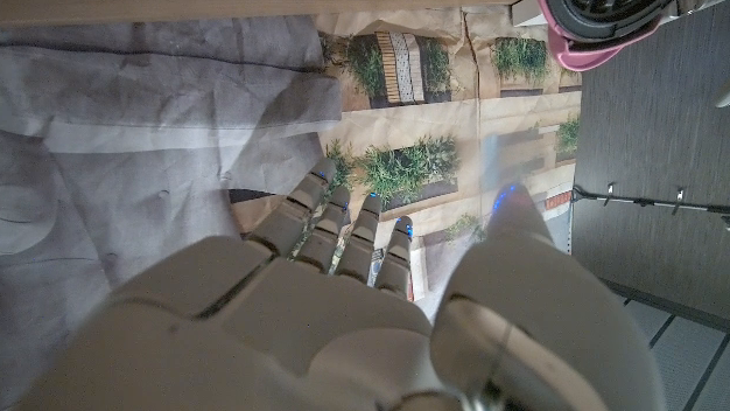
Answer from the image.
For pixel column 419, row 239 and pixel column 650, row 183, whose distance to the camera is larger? Pixel column 650, row 183.
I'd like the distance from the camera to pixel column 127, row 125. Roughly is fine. 35cm.
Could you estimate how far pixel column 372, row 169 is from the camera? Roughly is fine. 50cm.
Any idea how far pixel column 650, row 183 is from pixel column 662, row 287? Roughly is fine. 72cm.
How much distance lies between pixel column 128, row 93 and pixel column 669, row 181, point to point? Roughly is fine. 228cm.
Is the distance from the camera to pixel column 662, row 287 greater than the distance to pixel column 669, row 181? Yes.
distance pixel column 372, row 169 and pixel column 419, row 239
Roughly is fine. 19cm.
